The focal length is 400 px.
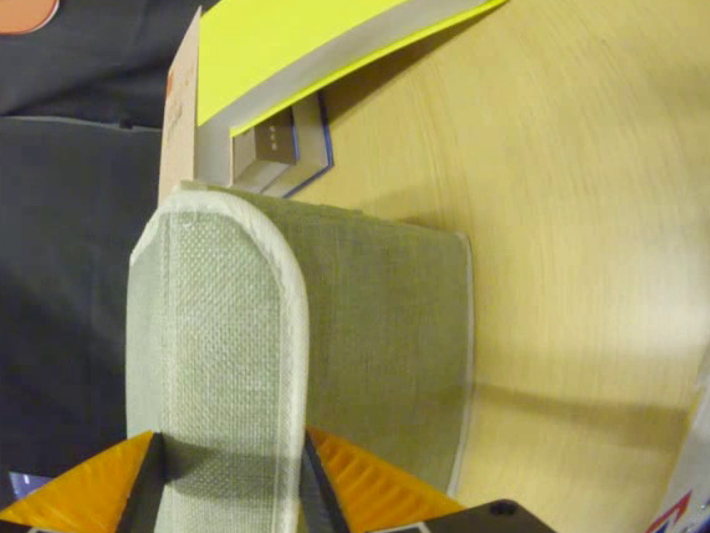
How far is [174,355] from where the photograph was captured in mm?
116

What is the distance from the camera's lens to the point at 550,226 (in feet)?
0.64

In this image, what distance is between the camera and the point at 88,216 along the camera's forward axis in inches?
29.32

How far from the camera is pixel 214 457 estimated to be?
0.11 metres

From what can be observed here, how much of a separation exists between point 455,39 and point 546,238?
176mm

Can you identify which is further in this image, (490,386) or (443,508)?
(490,386)

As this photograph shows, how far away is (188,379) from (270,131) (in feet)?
0.87

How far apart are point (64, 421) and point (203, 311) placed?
994 mm

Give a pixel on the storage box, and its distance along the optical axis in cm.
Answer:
(401, 331), 18.1 cm

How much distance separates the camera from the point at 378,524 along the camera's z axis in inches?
3.11

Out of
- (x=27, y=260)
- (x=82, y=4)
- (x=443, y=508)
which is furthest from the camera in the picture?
(x=27, y=260)

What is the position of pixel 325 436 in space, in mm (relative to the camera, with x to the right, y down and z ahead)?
(-7, 68, 130)

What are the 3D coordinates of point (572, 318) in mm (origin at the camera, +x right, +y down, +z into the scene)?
(114, 28, 179)

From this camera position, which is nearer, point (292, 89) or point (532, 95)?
point (532, 95)

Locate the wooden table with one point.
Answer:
(606, 181)

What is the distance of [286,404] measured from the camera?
12.1 cm

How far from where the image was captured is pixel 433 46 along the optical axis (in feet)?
0.86

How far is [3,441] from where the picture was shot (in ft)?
2.04

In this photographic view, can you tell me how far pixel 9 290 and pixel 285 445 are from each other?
3.015 ft
